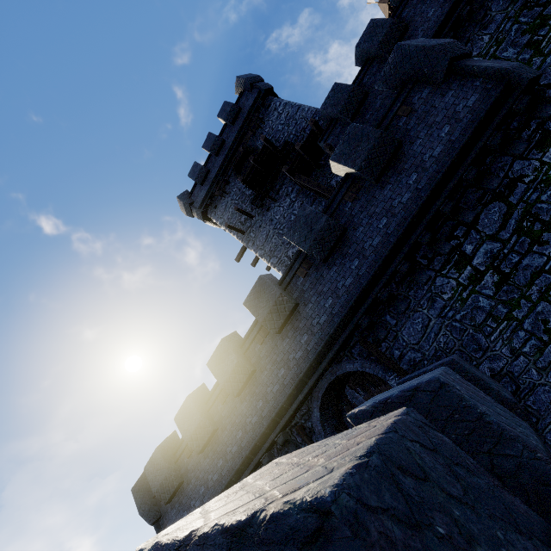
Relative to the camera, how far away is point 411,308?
803 cm

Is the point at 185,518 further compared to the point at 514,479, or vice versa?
the point at 514,479

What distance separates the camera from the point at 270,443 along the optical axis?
9516mm

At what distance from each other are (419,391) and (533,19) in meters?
14.4

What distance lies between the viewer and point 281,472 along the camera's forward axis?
1.67 m

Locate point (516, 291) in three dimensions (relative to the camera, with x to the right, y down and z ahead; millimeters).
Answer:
(5899, 390, 6754)

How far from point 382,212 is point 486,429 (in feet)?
22.0

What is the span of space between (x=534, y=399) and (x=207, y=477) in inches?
428

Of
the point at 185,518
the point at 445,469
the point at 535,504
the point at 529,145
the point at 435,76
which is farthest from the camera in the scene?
the point at 435,76

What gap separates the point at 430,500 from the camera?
1129mm

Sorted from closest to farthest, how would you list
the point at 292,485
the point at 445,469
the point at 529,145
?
the point at 292,485 < the point at 445,469 < the point at 529,145

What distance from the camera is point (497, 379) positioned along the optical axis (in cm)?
669

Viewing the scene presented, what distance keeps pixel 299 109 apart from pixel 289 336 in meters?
15.4

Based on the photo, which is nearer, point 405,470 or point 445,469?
point 405,470

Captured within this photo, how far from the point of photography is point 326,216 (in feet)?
29.6

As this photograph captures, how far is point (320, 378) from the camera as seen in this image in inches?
358

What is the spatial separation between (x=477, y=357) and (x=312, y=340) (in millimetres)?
4465

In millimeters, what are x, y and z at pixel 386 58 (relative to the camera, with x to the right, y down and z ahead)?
(4951, -9728, 12328)

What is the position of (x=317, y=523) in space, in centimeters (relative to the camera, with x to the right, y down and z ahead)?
(14, 81, 91)

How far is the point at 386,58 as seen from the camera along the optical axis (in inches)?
484

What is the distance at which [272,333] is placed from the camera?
10117 mm

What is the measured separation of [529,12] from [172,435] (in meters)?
22.2
